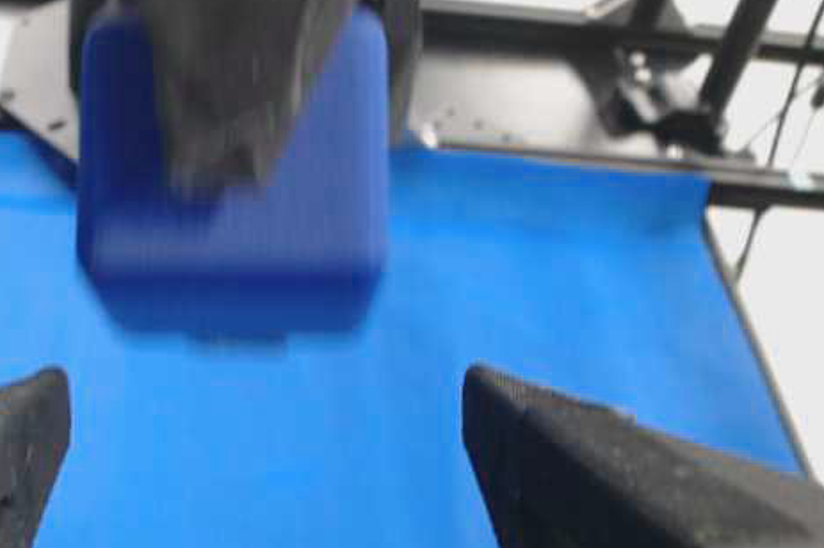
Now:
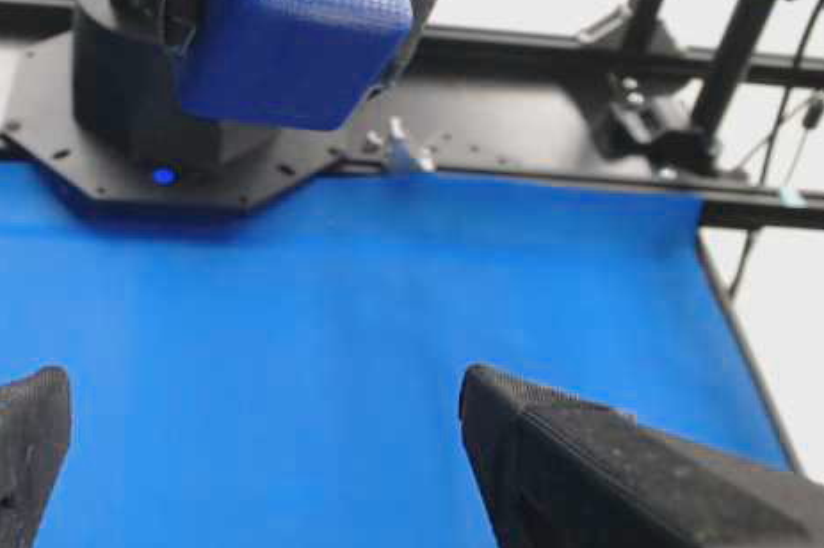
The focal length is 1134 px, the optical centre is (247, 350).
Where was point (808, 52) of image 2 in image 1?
[821, 30]
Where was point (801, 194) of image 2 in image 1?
[811, 176]
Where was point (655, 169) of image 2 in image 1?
[662, 148]
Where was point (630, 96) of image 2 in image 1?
[638, 73]
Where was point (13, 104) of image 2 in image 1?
[8, 73]
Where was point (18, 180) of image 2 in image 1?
[14, 152]
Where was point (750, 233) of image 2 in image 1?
[757, 215]
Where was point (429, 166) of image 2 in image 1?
[432, 142]
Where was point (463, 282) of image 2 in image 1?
[464, 261]
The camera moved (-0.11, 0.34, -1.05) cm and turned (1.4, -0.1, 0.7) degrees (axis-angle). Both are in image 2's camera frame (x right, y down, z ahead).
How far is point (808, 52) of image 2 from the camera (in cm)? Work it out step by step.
Match in image 1: (821, 30)
Lens distortion: small
Corrected for the turn = (821, 30) rotated by (-1.4, 0.1, -0.7) degrees = (816, 53)
Disparity in x = 816 - 808 = 8 px, too small to triangulate
Depth ~ 83.3 cm
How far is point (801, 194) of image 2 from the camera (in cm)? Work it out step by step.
Match in image 1: (811, 176)
Lens distortion: small
Corrected for the turn = (811, 176) rotated by (-1.4, 0.1, -0.7) degrees = (809, 197)
Disparity in x = 809 - 801 = 8 px, too small to triangulate
Depth ~ 68.8 cm
